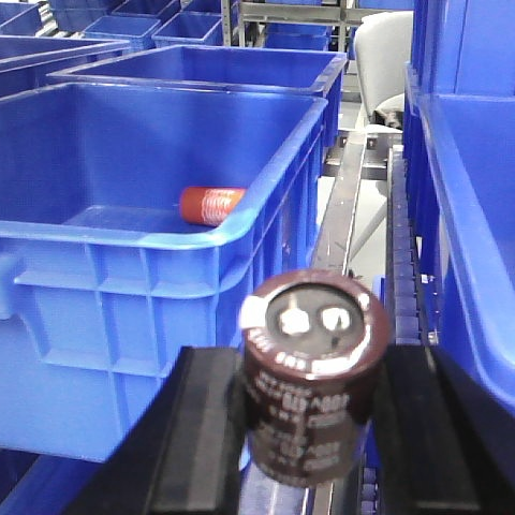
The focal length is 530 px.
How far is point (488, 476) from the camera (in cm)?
7.3
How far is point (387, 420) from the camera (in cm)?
9.2
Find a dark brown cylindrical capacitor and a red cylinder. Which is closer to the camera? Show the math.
Dark brown cylindrical capacitor: pixel (312, 378), depth ≈ 8.9 cm
Red cylinder: pixel (210, 201), depth ≈ 65.7 cm
Comparison: 8.9 < 65.7
Closer to the camera: dark brown cylindrical capacitor
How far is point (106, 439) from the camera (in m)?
0.309
